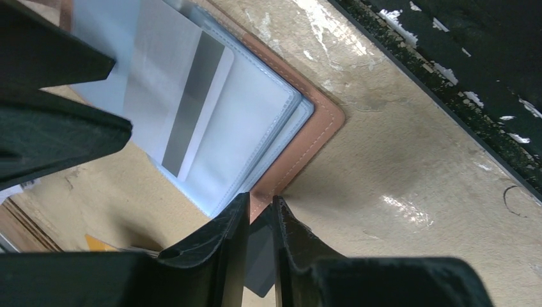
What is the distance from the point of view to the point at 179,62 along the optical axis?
131 millimetres

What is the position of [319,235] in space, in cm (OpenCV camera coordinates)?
(2.5, 4.5, 15.5)

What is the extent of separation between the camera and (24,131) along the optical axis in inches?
3.52

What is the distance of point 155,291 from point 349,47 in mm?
105

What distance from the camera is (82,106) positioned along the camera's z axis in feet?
0.325

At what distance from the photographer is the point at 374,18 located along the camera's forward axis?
0.100 metres

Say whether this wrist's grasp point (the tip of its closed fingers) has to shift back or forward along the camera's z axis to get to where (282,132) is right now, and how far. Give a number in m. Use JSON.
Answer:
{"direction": "back", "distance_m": 0.020}

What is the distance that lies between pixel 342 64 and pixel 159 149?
11.2 centimetres

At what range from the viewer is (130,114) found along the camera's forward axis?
159mm

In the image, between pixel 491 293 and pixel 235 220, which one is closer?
pixel 235 220

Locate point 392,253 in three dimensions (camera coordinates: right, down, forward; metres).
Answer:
(0.060, 0.051, 0.141)

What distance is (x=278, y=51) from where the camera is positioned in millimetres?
121

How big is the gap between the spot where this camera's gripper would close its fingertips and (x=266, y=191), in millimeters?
6

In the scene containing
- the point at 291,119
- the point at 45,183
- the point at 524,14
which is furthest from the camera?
the point at 45,183

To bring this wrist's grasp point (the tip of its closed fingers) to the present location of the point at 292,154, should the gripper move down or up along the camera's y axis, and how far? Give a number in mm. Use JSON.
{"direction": "up", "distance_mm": 25}

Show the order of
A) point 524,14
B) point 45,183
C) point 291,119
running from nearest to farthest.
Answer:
point 524,14
point 291,119
point 45,183

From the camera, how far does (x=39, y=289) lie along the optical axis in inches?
1.21

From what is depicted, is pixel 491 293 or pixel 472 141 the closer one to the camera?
pixel 472 141

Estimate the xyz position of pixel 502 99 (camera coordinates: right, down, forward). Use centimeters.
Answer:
(7.8, -1.9, 9.3)

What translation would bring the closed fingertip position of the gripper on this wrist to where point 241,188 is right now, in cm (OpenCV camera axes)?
(-1.1, -0.7, 0.2)

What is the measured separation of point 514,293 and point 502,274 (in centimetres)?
1.2

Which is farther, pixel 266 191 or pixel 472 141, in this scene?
pixel 266 191

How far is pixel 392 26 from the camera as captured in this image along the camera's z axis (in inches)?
3.84

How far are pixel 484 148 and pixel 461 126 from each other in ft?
0.041

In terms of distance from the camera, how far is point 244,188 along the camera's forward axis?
150 mm

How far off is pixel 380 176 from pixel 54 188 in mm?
306

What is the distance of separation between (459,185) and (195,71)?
0.127 metres
